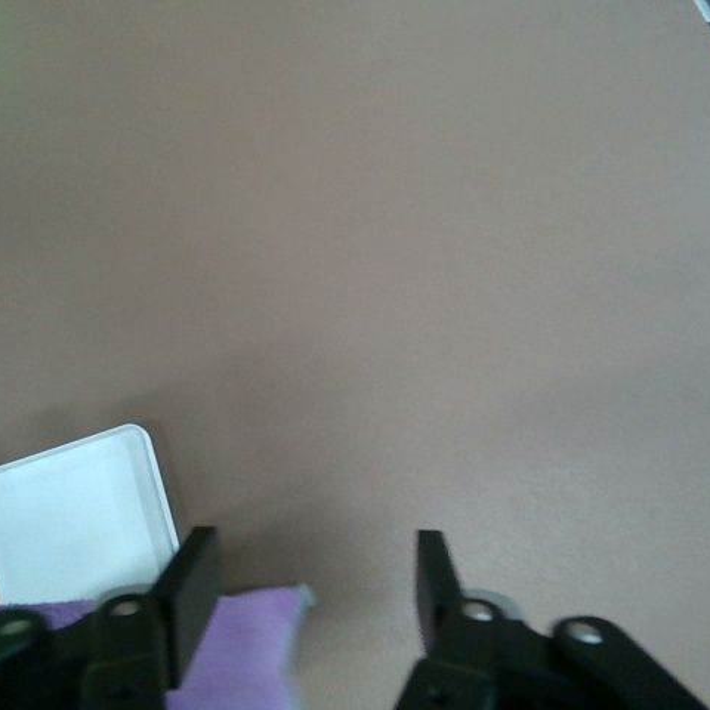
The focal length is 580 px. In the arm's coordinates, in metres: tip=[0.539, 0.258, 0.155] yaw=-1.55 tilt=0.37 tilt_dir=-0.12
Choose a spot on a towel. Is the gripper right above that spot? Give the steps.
Towel: pixel (237, 672)
Where the gripper would land: (320, 553)
Gap right in the picture ≈ -0.033 m
Gap up in the picture ≈ -0.041 m
Picture right, in the arm's axes = (cos(yaw), sin(yaw)) = (cos(-1.55), sin(-1.55)) = (0.021, -1.000)
Picture up, in the arm's axes = (-sin(yaw), cos(yaw)) = (1.000, 0.021)
Move = gap right * picture right + gap up * picture up = -0.033 * (0.021, -1.000) + (-0.041) * (1.000, 0.021) = (-0.042, 0.032) m
Goal = tip + move = (0.539, 0.258) + (-0.042, 0.032) = (0.497, 0.290) m
Length of the move = sqrt((-0.042)^2 + 0.032^2) = 0.053 m
Lined up (within 0.02 m)? 0.053 >= 0.02, so no
